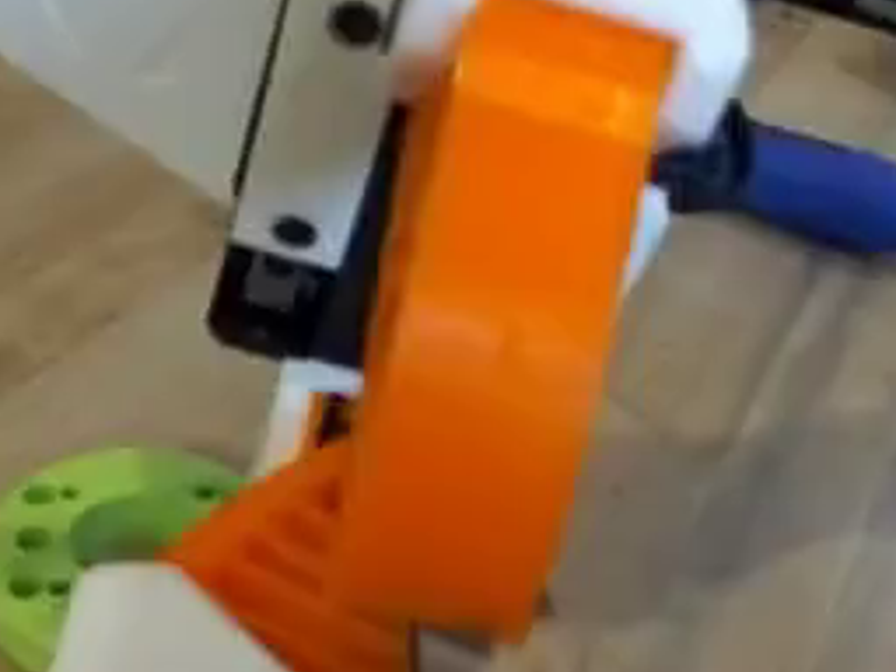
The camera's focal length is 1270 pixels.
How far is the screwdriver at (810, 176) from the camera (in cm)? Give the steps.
Real span: about 4.6 cm
Opposite edges: (797, 232), (819, 140)
Apparent span = sqrt((819 - 797)^2 + (232 - 140)^2) = 95 px
Depth = focal length * real span / apparent span = 1270 * 4.6 / 95 = 61.5 cm
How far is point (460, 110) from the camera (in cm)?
10.5
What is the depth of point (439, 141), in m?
0.11
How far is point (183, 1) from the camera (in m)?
0.21
